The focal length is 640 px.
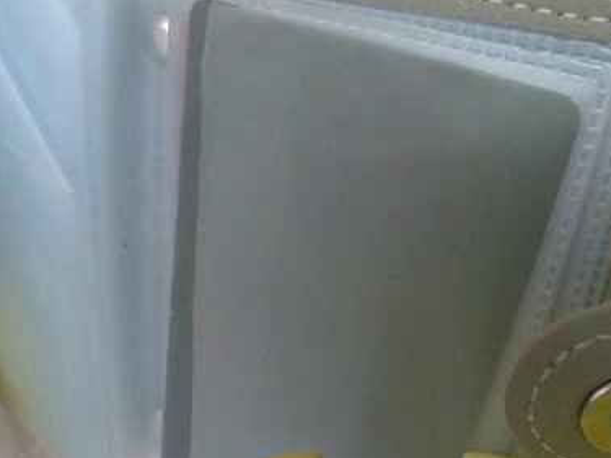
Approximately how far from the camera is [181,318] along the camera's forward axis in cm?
11.3

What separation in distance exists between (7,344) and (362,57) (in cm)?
10.1

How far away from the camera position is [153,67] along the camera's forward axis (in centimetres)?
10.3

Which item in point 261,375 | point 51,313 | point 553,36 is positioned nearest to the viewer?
point 553,36

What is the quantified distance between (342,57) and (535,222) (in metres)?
0.033

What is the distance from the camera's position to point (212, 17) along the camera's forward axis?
9.4cm

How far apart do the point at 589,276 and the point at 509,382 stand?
17mm

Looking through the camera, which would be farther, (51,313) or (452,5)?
(51,313)

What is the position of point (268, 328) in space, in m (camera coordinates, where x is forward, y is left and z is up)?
(0.102, 0.006, -0.016)

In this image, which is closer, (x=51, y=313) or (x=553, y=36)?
(x=553, y=36)

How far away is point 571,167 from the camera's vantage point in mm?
75

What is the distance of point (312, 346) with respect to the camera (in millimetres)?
99

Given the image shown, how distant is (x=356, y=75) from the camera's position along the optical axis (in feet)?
0.276

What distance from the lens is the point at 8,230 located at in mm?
127

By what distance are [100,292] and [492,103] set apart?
0.257 feet

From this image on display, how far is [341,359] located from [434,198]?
0.030 meters

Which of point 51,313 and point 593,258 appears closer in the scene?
point 593,258

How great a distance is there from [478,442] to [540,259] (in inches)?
1.16

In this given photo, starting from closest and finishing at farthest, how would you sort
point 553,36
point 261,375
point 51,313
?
point 553,36
point 261,375
point 51,313

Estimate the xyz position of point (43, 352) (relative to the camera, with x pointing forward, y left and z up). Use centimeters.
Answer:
(13.3, 5.2, -2.5)

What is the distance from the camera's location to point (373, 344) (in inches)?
3.67

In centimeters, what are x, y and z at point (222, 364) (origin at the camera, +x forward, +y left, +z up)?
(11.0, 1.4, -2.3)

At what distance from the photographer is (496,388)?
0.281ft
